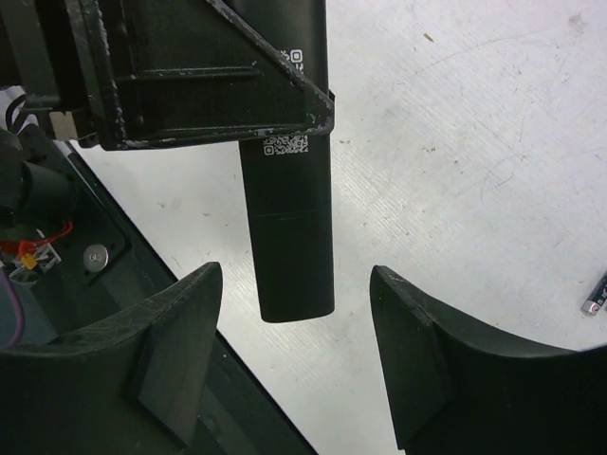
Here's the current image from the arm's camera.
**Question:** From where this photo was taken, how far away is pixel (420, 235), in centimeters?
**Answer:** Its depth is about 33.7 centimeters.

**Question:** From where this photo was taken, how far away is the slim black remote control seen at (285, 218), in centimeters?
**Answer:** Its depth is about 16.7 centimeters.

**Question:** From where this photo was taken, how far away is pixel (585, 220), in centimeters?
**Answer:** Its depth is about 31.3 centimeters.

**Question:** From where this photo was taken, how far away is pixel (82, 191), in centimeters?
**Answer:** Its depth is about 40.0 centimeters.

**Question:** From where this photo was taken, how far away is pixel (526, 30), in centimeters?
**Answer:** Its depth is about 34.3 centimeters.

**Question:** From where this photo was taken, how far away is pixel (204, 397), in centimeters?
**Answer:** Its depth is about 35.4 centimeters.

